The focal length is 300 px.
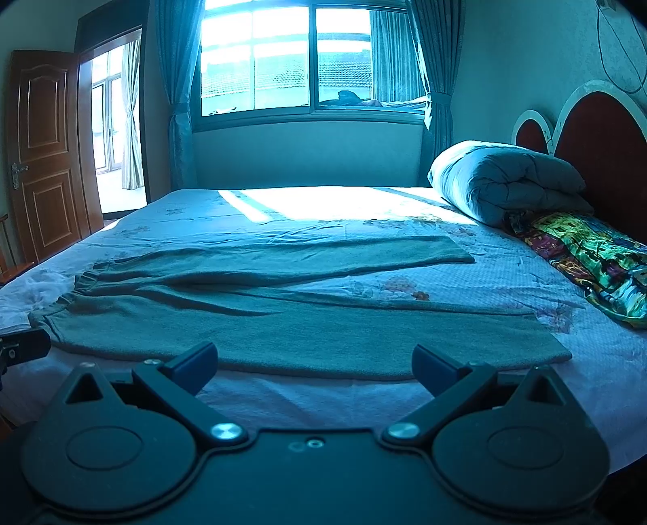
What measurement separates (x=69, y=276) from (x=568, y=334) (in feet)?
3.46

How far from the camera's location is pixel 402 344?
1.197 feet

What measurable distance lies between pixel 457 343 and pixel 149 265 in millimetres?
623

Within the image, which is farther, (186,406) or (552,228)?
(552,228)

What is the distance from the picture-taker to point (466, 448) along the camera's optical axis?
4.8cm

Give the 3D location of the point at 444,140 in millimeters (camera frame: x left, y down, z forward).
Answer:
(-808, -858, 1652)

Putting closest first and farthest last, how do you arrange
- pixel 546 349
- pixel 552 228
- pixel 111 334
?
pixel 546 349, pixel 111 334, pixel 552 228

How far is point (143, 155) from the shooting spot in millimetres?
1818

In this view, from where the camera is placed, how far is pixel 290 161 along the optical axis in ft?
6.02

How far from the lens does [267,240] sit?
718mm

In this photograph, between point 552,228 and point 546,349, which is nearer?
point 546,349

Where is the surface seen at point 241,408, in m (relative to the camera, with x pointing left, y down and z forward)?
(0.075, 0.133, 0.276)

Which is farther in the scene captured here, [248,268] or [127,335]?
[248,268]

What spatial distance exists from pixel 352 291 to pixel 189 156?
5.701 feet

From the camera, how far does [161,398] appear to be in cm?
6.6

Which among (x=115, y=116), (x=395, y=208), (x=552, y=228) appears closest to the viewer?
(x=552, y=228)

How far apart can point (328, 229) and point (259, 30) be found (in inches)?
73.07

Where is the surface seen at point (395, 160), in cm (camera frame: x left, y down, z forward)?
(-51.8, -75.4, 183.3)

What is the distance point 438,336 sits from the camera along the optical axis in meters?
0.37

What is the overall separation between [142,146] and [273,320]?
6.866 ft

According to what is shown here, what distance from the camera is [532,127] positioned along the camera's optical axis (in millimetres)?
1088

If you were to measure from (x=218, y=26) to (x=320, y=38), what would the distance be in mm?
755

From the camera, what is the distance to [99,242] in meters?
0.77
